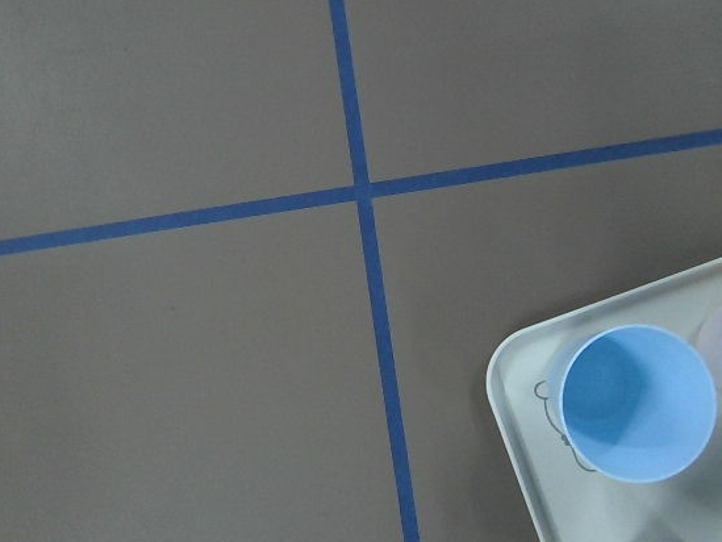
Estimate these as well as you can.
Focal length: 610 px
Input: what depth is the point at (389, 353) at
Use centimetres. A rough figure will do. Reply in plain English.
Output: About 39 centimeters.
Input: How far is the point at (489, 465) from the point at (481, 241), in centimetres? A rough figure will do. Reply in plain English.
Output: Looks like 14 centimeters.
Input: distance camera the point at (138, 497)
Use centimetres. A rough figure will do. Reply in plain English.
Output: That's 39 centimeters.
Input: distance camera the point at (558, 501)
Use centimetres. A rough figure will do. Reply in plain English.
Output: 37 centimeters.
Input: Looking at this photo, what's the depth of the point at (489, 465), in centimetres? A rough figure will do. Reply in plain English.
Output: 38 centimeters or so.
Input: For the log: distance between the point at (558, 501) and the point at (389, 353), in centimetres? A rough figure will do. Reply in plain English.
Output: ~14 centimeters
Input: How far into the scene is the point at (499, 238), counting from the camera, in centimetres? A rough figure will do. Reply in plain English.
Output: Looks like 39 centimeters.
